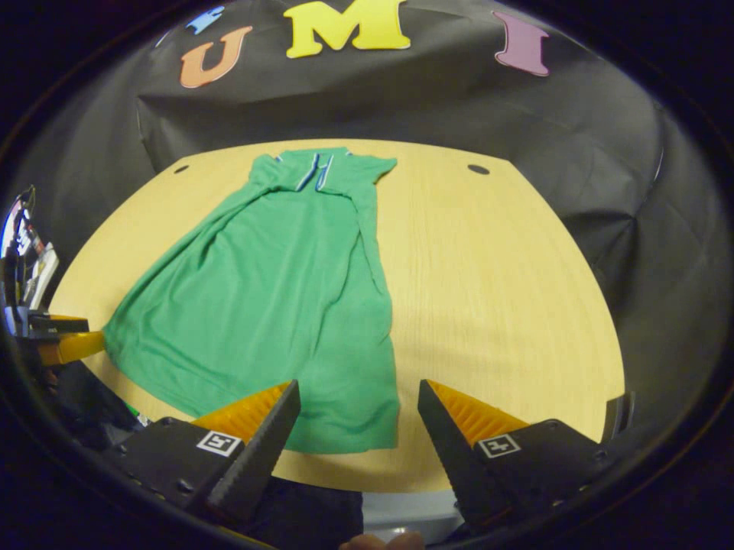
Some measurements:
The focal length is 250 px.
Which has more distance from the camera: the shirt at (275, 305) or pixel (238, 128)?
Pixel (238, 128)
How far is pixel (206, 187) from where the picture was taken? Answer in cm.
41.3 cm
Please tell me the depth of pixel (225, 424) as seen from the camera. Answer in cm.
7.9 cm
Could you estimate how far pixel (361, 381) is from the camera? Answer in cm.
17.6 cm
Check: pixel (318, 199) nearer than 70 cm to camera? Reply YES or NO.
YES
